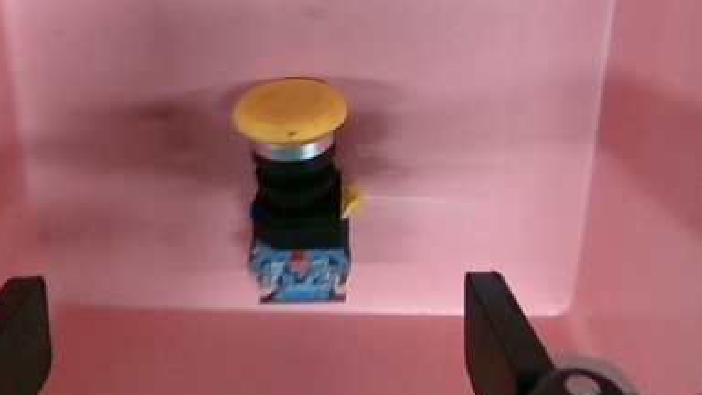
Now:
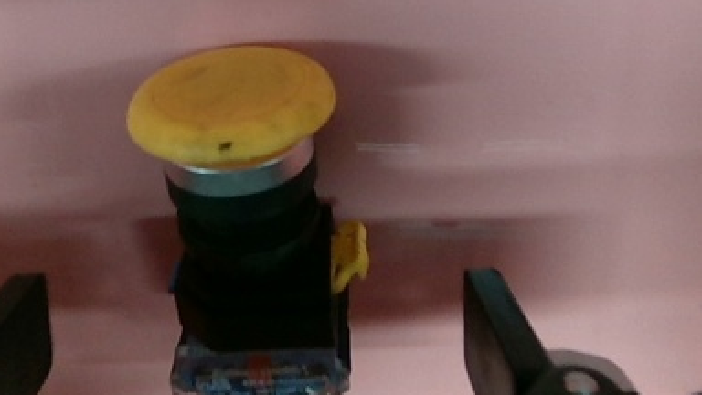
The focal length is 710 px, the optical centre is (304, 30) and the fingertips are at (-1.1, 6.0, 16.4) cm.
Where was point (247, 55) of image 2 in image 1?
[300, 85]
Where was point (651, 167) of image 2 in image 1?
[528, 147]
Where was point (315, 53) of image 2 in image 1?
[335, 84]
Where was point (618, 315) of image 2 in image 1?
[510, 242]
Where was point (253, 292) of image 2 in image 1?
[300, 215]
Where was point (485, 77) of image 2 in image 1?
[432, 98]
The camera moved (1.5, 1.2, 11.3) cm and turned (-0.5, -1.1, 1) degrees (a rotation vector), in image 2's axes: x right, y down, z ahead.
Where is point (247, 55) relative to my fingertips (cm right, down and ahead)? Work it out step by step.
Match in image 1: (300, 85)
Lens distortion: small
Corrected for the turn = (300, 85) rotated by (0.5, 1.1, -1) degrees = (315, 79)
Shift in x = 315 - 247 = 68 px
Pixels from centre = 315 - 304 = 11 px
Depth = (focal length * move right - pixels from centre * move ahead) / shift = (710 * 1.5 - 11 * 11.3) / 68 = (1065 - 124.3) / 68 = 940.7 / 68 = 13.8 cm
Right of the camera = (x - centre x) * depth / focal length = (247 - 304) * 13.8 / 710 = -1.1 cm
Down from the camera = (y - centre y) * depth / focal length = (55 - 30) * 13.8 / 710 = 0.5 cm
From the fingertips = (right, down, depth) - fingertips = (-1.1, 0.5, 13.8) - (-1.1, 6.0, 16.4) = (0.0, -5.5, -2.6) cm
Between the fingers? no
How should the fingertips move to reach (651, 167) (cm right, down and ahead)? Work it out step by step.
Match in image 1: (528, 147)
Lens distortion: small
Corrected for the turn = (528, 147) rotated by (0.5, 1.1, -1) degrees = (545, 137)
Shift in x = 545 - 651 = -106 px
Pixels from centre = 545 - 304 = 241 px
Depth = (focal length * move right - pixels from centre * move ahead) / shift = (710 * 1.5 - 241 * 11.3) / (-106) = (1065 - 2723.3) / (-106) = -1658.3 / (-106) = 15.6 cm
Right of the camera = (x - centre x) * depth / focal length = (651 - 304) * 15.6 / 710 = 7.6 cm
Down from the camera = (y - centre y) * depth / focal length = (167 - 30) * 15.6 / 710 = 3.0 cm
From the fingertips = (right, down, depth) - fingertips = (7.6, 3.0, 15.6) - (-1.1, 6.0, 16.4) = (8.7, -3.0, -0.8) cm
Between the fingers? no
